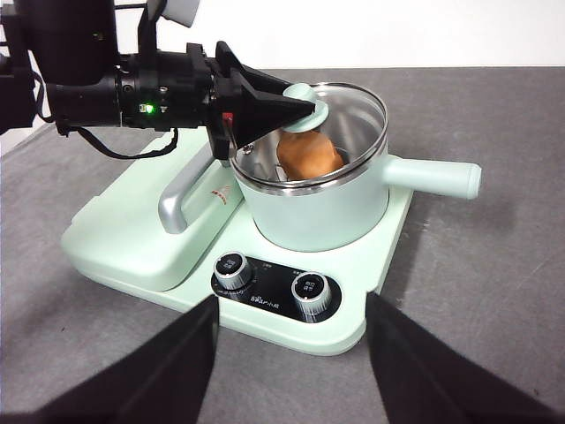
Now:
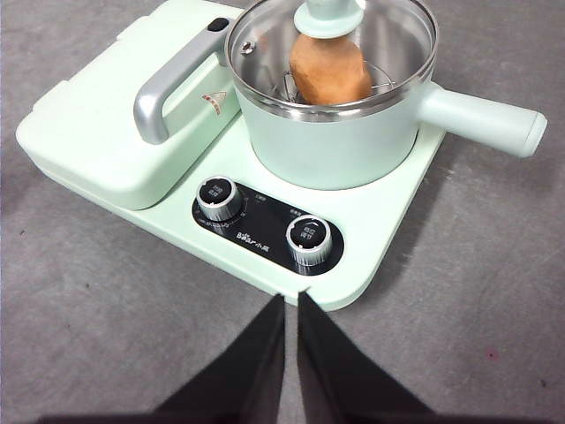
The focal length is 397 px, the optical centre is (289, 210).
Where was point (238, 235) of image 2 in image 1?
[252, 298]
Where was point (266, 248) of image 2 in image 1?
[276, 306]
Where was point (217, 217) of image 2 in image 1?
[233, 286]
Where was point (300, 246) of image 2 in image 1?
[305, 297]
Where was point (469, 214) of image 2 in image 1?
[447, 257]
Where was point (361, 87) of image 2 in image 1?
[335, 165]
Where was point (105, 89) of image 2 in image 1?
[132, 198]
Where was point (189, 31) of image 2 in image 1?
[196, 144]
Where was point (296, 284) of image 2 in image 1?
[306, 332]
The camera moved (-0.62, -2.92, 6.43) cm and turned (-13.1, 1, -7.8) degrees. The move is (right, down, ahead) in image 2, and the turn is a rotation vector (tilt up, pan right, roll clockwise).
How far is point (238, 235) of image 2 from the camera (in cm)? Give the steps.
Match in image 1: (252, 298)
Lens distortion: small
Without the rotation = (252, 298) rotated by (13.1, -1, 7.8) degrees = (241, 200)
Disparity in y = 200 - 235 = -35 px
Pixels from centre = 200 - 210 = -10 px
Depth = (focal length × move down - pixels from centre × move ahead) / disparity = (397 × (-2.92) - (-10) × 6.43) / (-35) = (-1159.24 - (-64.3)) / (-35) = -1094.94 / (-35) = 31.3 cm
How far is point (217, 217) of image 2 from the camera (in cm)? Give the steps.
Match in image 1: (233, 286)
Lens distortion: small
Without the rotation = (233, 286) rotated by (13.1, -1, 7.8) degrees = (223, 186)
Disparity in y = 186 - 217 = -31 px
Pixels from centre = 186 - 210 = -24 px
Depth = (focal length × move down - pixels from centre × move ahead) / disparity = (397 × (-2.92) - (-24) × 6.43) / (-31) = (-1159.24 - (-154.32)) / (-31) = -1004.92 / (-31) = 32.4 cm
